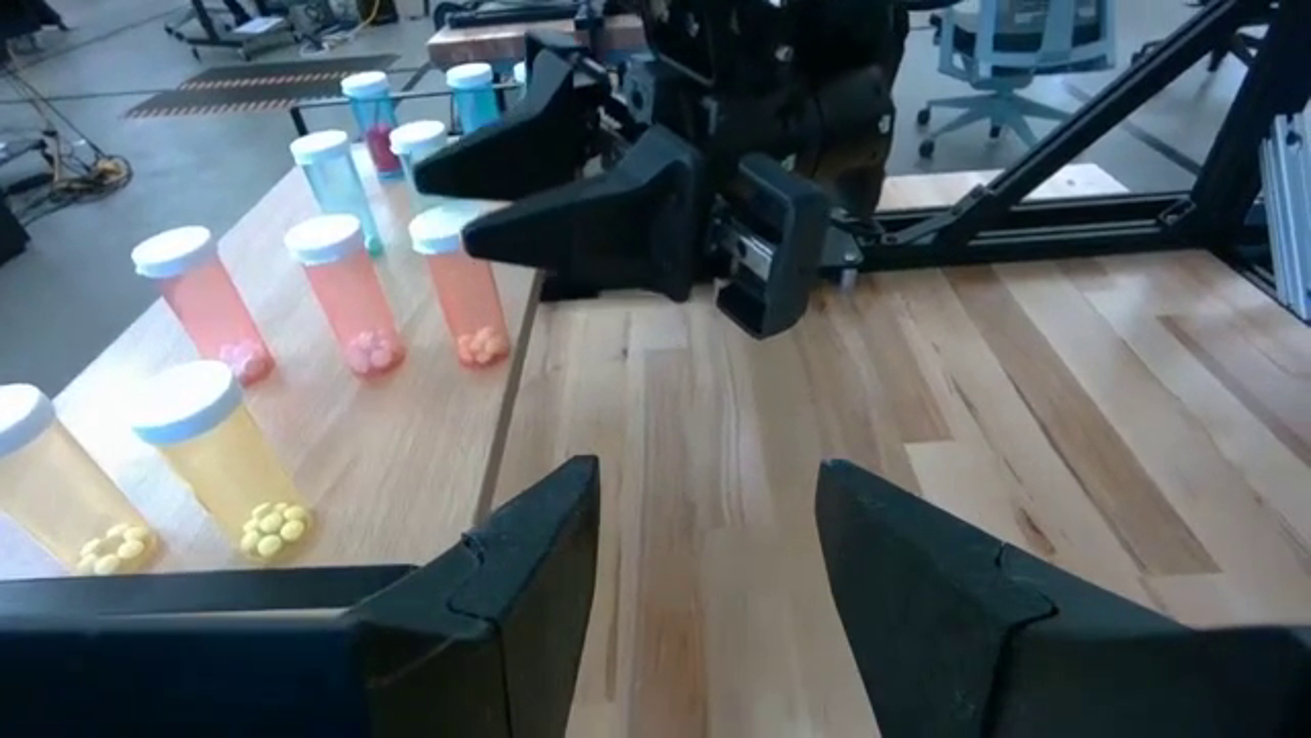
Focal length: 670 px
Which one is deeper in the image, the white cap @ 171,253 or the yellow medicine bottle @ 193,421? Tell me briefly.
The white cap sits farther back.
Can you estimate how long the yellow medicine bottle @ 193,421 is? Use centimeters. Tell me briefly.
I'd say 6.4 cm.
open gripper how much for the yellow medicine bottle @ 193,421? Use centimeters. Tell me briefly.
Maybe 2.4 cm.
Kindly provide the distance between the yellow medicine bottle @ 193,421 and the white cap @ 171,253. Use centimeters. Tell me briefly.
I'd say 10.7 cm.
